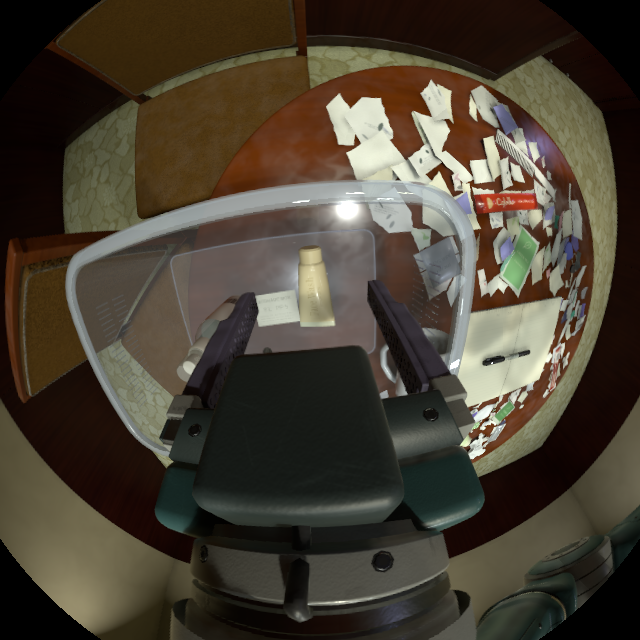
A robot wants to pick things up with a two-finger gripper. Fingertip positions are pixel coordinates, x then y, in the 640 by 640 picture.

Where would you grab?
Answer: [[290, 289], [338, 286]]

